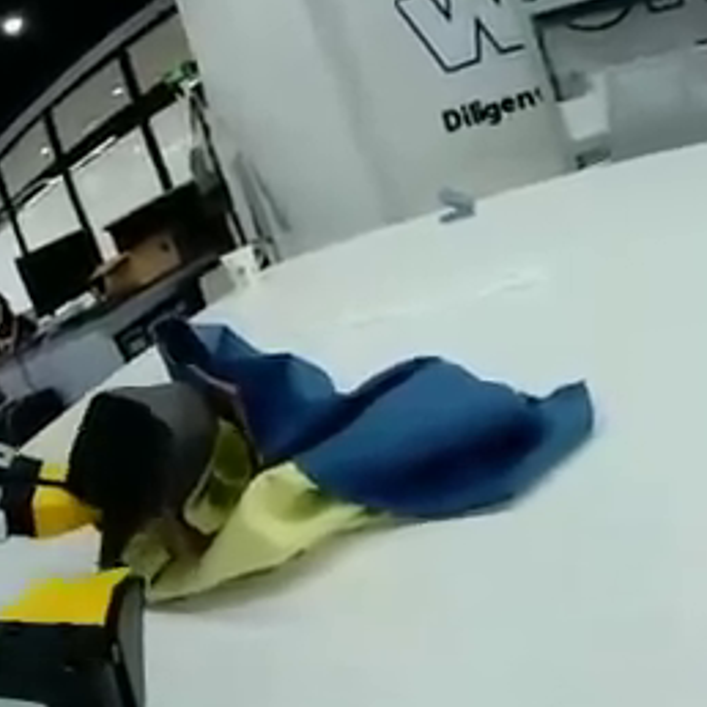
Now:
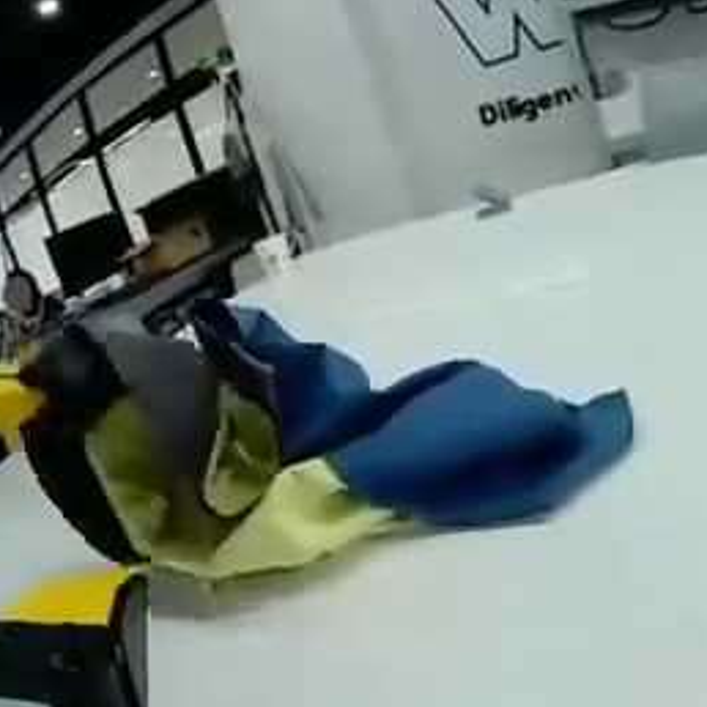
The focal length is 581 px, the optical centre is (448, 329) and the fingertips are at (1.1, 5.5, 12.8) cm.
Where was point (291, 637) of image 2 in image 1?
[272, 632]
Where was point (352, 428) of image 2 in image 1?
[320, 432]
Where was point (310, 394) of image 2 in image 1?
[278, 401]
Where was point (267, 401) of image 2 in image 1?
[236, 417]
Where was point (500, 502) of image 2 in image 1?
[465, 493]
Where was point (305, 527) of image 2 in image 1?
[279, 527]
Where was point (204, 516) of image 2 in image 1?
[184, 533]
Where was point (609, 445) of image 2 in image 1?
[569, 433]
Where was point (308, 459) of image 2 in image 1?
[279, 463]
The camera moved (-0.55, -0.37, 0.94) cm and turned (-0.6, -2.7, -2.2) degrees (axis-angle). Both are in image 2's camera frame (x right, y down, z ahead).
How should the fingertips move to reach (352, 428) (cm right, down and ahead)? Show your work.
Same point in image 1: (320, 432)
Lens distortion: too large to triangulate
Depth by eye ≈ 29.7 cm
Right of the camera ≈ -5.0 cm
Down from the camera ≈ 5.2 cm
Offset = (right, down, depth) − fingertips = (-5.0, 5.2, 29.7) − (1.1, 5.5, 12.8) = (-6.1, -0.3, 16.9) cm
Between the fingers? no
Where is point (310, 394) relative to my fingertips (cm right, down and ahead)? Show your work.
Same point in image 1: (278, 401)
Lens distortion: too large to triangulate
Depth by eye ≈ 30.2 cm
Right of the camera ≈ -7.4 cm
Down from the camera ≈ 3.5 cm
Offset = (right, down, depth) − fingertips = (-7.4, 3.5, 30.2) − (1.1, 5.5, 12.8) = (-8.5, -2.0, 17.4) cm
Between the fingers? no
